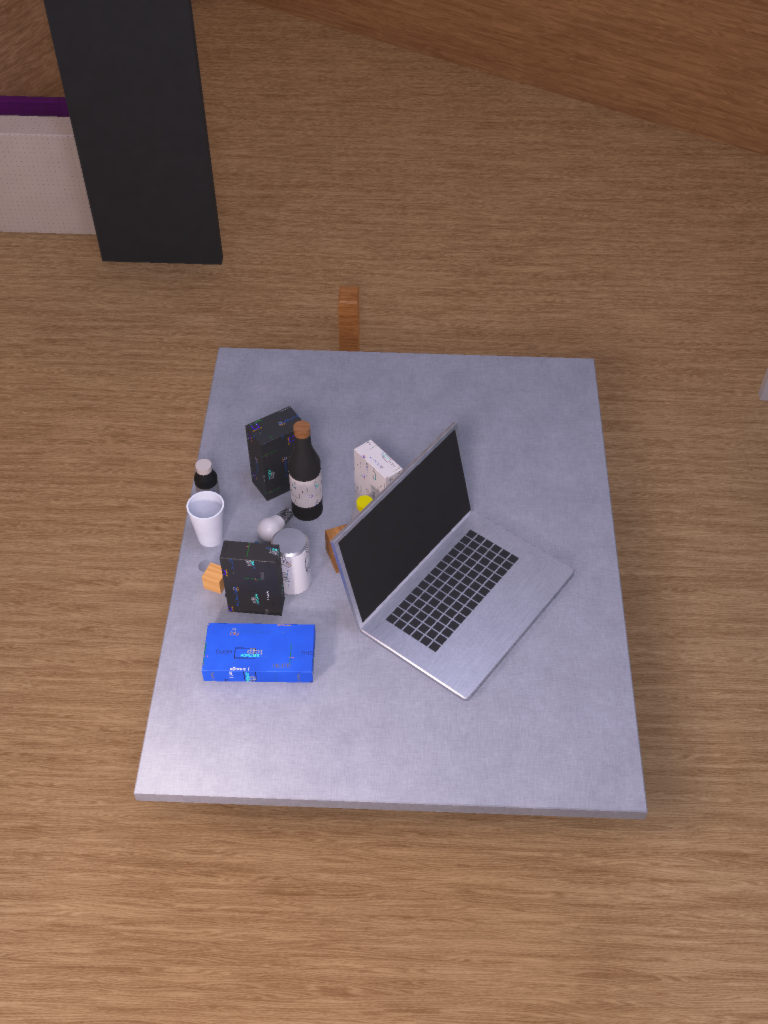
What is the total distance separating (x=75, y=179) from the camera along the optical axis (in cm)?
379.9

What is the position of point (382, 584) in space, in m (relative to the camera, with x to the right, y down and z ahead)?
(-0.003, 0.129, 2.042)

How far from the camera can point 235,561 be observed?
194.9 centimetres

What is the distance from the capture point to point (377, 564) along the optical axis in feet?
6.599

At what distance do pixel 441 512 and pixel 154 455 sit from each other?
142.8 cm

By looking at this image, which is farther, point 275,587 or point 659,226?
point 659,226

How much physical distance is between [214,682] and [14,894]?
899mm

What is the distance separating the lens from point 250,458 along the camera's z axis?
2.208 m

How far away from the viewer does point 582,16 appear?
430.3 cm

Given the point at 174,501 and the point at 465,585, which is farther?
the point at 174,501

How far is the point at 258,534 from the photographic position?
2.158m

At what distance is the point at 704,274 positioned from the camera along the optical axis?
3857 mm

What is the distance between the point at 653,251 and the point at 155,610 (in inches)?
84.23

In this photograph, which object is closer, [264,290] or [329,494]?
[329,494]

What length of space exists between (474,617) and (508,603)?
0.070 m

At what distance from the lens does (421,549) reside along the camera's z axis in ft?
6.912

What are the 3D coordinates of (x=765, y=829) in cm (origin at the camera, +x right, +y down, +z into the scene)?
(86.5, 72.0, 259.2)

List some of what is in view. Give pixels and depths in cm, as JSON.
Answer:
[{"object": "cup", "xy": [207, 517], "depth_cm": 217.0}, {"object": "can", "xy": [294, 559], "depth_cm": 200.9}]
